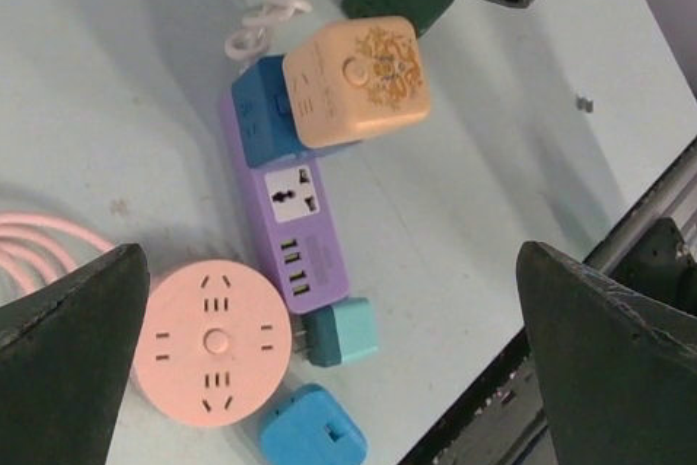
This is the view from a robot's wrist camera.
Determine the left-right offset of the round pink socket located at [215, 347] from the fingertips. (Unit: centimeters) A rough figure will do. 7 cm left
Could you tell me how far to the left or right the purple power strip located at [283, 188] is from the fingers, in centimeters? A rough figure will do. 4 cm left
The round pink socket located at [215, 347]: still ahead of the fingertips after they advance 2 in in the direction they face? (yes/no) yes
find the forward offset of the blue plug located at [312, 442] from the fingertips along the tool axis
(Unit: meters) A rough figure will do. 0.05 m
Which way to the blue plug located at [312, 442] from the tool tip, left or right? left
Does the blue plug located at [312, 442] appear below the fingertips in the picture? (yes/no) yes
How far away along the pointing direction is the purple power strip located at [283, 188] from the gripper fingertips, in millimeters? 182 mm
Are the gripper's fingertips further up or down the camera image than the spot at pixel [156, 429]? up
